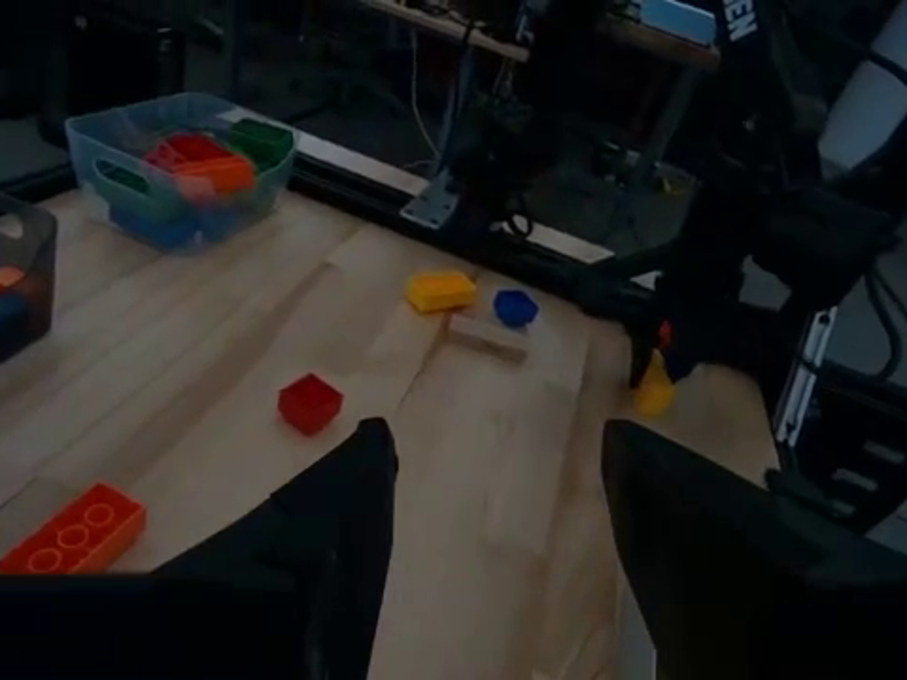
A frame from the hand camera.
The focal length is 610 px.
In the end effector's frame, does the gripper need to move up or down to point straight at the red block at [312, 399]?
down
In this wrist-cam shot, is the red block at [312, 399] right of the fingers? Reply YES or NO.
NO
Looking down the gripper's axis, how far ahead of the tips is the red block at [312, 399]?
11.4 inches
